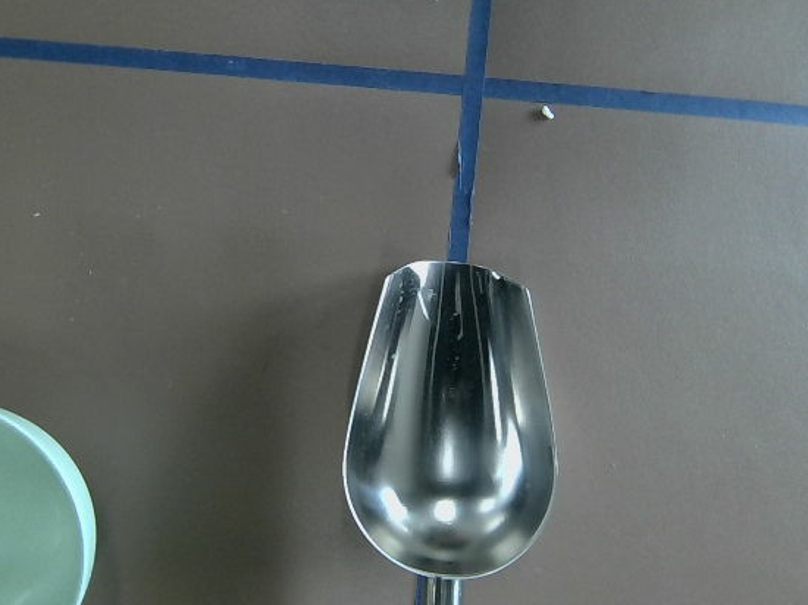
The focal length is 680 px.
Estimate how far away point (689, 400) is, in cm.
34.7
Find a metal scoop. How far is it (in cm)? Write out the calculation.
Pixel: (448, 467)
Opposite edges: (346, 459), (551, 493)
Size in pixels = √((551 − 346)² + (493 − 459)²) = 208 px
True size ≈ 9.7 cm
Distance from the camera = focal length × true size ÷ size in pixels = 680 × 9.7 ÷ 208 = 31.7 cm
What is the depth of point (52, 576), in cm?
34.2
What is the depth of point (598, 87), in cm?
34.4
